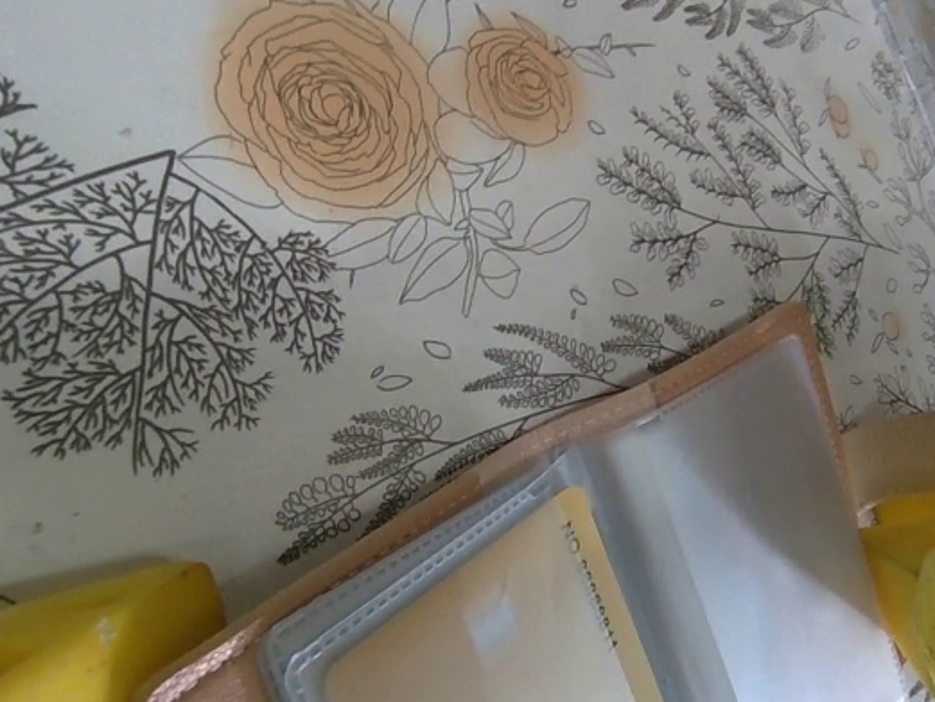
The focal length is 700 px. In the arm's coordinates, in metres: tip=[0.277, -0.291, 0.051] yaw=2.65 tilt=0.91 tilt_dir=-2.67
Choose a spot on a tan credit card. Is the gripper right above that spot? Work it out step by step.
Tan credit card: pixel (517, 665)
Where the gripper would land: (479, 578)
Error right in the picture ≈ 0.008 m
Error up in the picture ≈ -0.014 m
Picture right, in the arm's axes = (cos(yaw), sin(yaw)) = (cos(2.65), sin(2.65)) = (-0.882, 0.472)
Picture up, in the arm's axes = (-sin(yaw), cos(yaw)) = (-0.472, -0.882)
Move = error right × picture right + error up × picture up = 0.008 × (-0.882, 0.472) + (-0.014) × (-0.472, -0.882) = (0.000, 0.016) m
Target = tip + move = (0.277, -0.291) + (0.000, 0.016) = (0.277, -0.275) m
Length of the move = √(0.000² + 0.016²) = 0.016 m
Lined up (within 0.02 m)? 0.016 < 0.02, so yes
